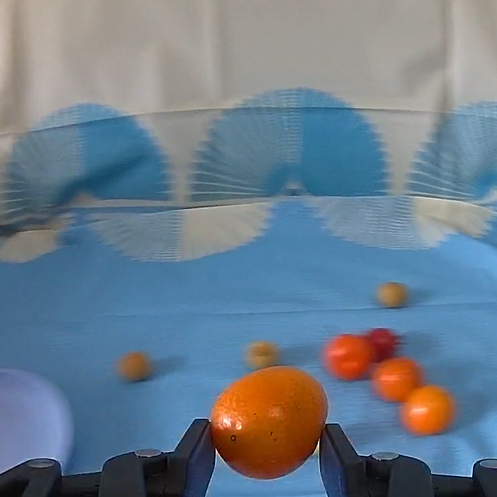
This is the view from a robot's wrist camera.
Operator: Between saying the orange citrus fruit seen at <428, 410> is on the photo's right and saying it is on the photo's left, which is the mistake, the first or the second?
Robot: the second
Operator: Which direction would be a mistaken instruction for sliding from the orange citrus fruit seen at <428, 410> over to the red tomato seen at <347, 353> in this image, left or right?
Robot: right
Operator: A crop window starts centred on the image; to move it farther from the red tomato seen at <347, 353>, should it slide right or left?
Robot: left
